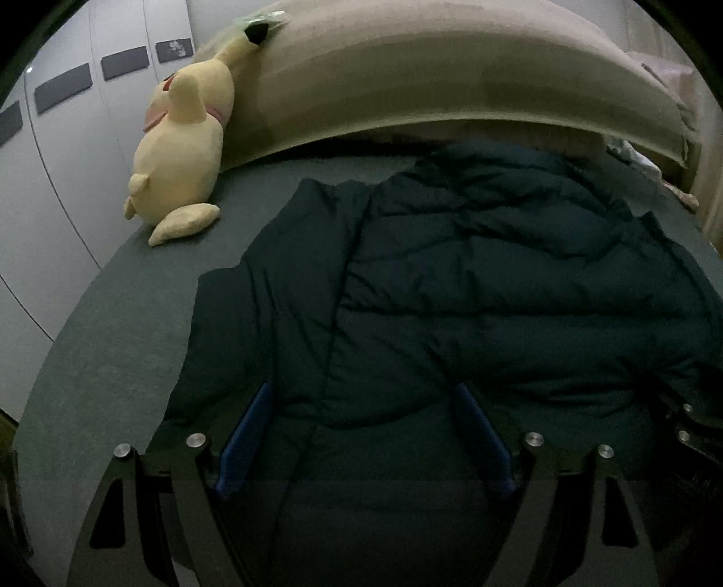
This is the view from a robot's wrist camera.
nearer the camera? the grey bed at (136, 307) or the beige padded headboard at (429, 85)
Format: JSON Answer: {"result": "grey bed"}
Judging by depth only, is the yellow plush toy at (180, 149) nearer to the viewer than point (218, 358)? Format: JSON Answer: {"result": false}
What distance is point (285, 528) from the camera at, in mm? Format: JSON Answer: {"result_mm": 77}
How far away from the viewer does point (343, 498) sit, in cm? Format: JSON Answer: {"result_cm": 8.6}
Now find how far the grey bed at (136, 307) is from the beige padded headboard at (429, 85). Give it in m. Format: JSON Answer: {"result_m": 0.510}
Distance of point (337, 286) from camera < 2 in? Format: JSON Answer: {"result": false}
